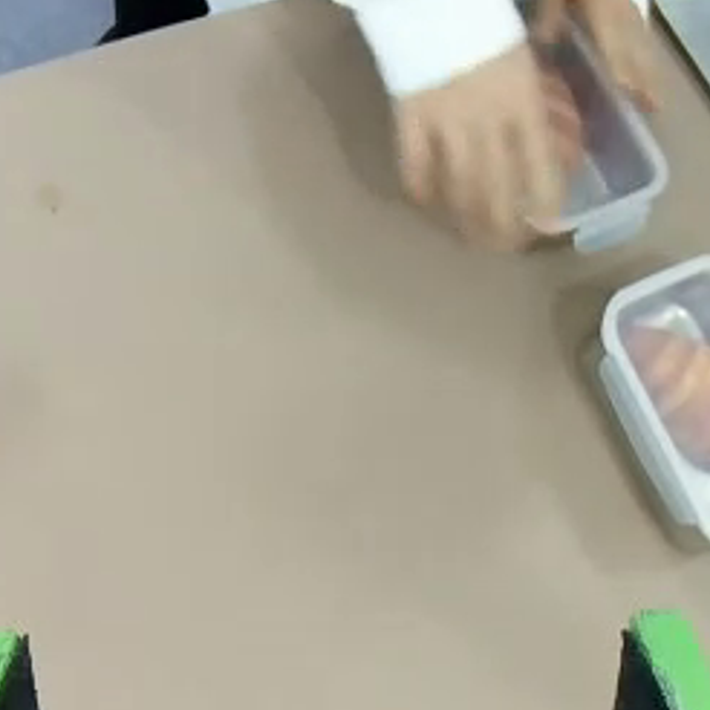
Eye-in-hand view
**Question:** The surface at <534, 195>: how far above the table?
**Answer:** 9.0 cm

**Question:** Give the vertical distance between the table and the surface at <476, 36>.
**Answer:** 14.8 cm

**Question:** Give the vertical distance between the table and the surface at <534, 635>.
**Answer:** 0.0 cm

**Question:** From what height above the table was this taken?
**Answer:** 60.7 cm

